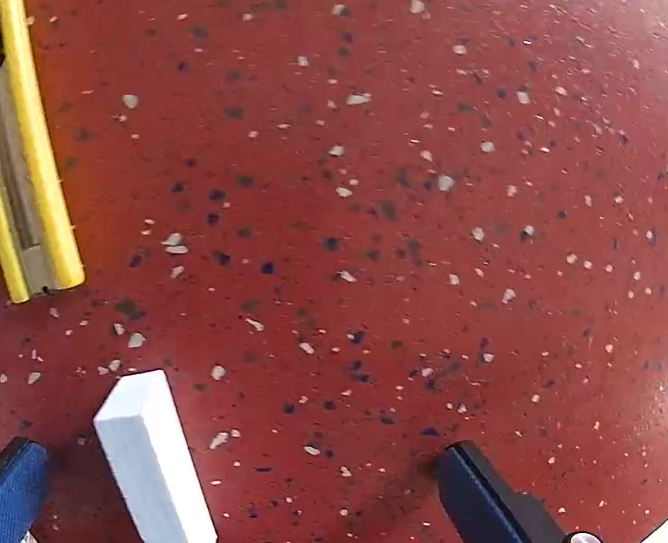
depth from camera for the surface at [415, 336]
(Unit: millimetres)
Approximately 109 mm
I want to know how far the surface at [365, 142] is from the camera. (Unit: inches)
Approximately 3.9 in
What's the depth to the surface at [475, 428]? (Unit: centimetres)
Approximately 11.7 cm
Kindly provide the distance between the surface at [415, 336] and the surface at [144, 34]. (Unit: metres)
Approximately 0.091 m
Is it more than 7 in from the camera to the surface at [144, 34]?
No
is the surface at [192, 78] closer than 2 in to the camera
No
